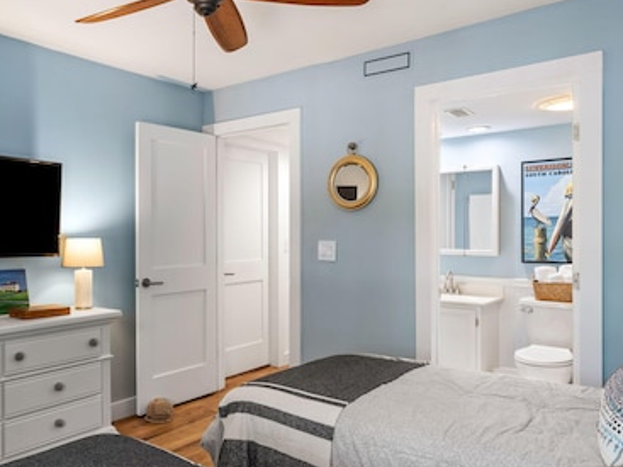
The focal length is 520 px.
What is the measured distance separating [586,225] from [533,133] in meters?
2.27

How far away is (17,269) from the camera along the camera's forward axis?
2.90 metres

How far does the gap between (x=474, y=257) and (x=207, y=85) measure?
2851 mm

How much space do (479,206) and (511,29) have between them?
7.37ft

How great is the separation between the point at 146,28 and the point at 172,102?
1.15 m

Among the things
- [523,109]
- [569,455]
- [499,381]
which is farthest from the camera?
[523,109]

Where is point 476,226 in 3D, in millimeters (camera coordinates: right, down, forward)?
(1463, -65, 5085)

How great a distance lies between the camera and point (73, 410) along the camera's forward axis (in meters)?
2.82

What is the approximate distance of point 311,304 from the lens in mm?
3736

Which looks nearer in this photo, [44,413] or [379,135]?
[44,413]

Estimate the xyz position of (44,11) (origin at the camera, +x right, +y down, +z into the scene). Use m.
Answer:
(-1.42, -1.19, 2.58)

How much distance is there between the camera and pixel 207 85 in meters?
4.14

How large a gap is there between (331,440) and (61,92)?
2707mm

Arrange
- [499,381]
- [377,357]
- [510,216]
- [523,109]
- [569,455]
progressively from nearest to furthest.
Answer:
[569,455], [499,381], [377,357], [523,109], [510,216]

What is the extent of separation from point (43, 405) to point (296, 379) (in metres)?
1.44

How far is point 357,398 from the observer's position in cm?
216

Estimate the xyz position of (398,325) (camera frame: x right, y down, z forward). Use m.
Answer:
(0.51, 0.57, 3.38)

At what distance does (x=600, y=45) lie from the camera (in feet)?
9.27

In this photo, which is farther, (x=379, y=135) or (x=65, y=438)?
(x=379, y=135)

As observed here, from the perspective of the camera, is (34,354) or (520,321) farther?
(520,321)

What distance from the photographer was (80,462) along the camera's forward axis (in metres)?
1.41

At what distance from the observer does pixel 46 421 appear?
106 inches

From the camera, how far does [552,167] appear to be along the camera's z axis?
4.80m
